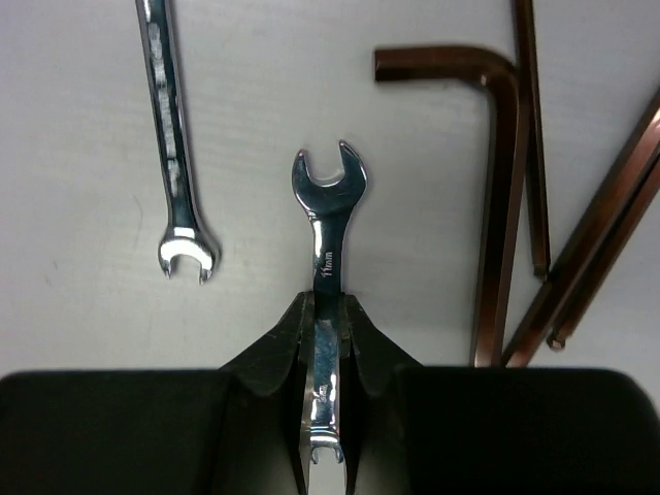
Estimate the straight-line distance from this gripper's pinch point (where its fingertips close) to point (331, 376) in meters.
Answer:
0.028

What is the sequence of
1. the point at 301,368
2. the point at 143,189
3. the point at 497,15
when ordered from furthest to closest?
the point at 143,189
the point at 497,15
the point at 301,368

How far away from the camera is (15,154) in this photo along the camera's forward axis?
0.133 meters

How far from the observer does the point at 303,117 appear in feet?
0.417

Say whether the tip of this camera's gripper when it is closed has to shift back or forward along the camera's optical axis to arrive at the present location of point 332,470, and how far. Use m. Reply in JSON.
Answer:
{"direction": "forward", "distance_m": 0.035}

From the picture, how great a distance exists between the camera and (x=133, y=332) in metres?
0.158

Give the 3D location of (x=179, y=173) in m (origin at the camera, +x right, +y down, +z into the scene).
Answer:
(-0.048, -0.024, 0.132)

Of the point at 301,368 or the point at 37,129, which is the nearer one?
the point at 301,368

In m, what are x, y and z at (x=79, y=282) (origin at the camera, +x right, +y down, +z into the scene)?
(-0.092, 0.014, 0.150)

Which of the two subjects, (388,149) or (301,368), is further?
(388,149)

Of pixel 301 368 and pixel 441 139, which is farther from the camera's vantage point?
pixel 441 139

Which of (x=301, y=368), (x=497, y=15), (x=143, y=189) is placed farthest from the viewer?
(x=143, y=189)

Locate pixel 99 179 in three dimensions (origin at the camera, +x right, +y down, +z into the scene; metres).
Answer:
(-0.076, -0.022, 0.136)

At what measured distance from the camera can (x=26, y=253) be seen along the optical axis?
0.146 meters

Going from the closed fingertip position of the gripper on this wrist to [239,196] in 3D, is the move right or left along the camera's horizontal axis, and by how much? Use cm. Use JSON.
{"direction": "left", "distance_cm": 2.9}

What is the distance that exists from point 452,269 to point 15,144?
15.3cm

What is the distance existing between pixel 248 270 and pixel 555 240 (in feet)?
0.358

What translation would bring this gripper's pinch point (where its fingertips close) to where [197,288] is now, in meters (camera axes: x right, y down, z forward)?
(-0.048, -0.005, 0.001)

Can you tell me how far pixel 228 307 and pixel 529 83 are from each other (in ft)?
0.412

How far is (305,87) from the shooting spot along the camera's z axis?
0.406 feet

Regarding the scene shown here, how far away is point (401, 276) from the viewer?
14.7 cm

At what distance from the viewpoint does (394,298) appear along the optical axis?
5.92 inches

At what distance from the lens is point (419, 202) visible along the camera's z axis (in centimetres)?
13.7

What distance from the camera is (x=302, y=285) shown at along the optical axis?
0.149 m

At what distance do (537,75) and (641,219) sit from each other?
0.209ft

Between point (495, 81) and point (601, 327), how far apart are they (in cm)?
10.4

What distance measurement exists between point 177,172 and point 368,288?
0.253ft
